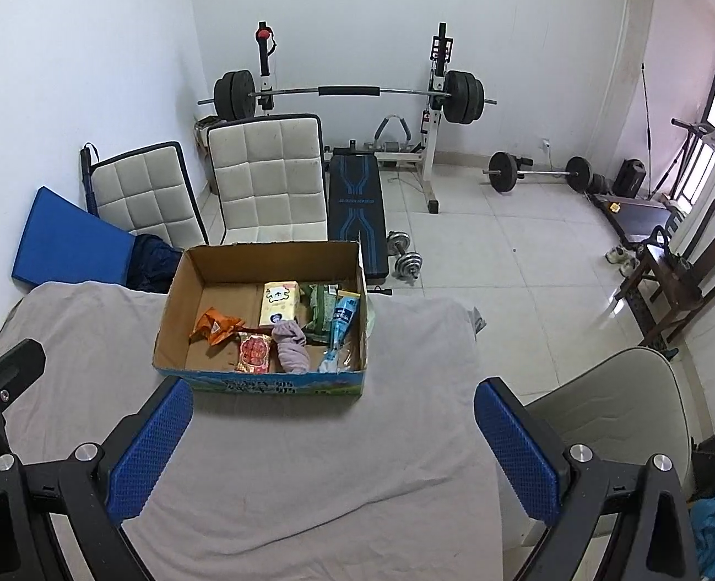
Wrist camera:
Tell me how far into the scene the beige chair near [605, 421] sits, measured from the camera. Answer in cm.
53.3 cm.
Tell me how far into the scene the spot at [489, 32] sits, measured from the camera. Answer in cm.
150.8 cm.
Of the two, the spot at [502, 424] and the spot at [106, 212], which is closest to the camera?
The spot at [502, 424].
Camera-to-spot at [421, 49] range? Answer in cm.
162.7 cm.
From the camera, how far is the spot at [171, 82]? Answer in cm.
131.3 cm.
Camera-to-spot at [423, 404] range? Answer in cm.
52.4 cm.
How far into the scene is the spot at [480, 134], counting from the camera? Answer in cm.
210.4 cm.
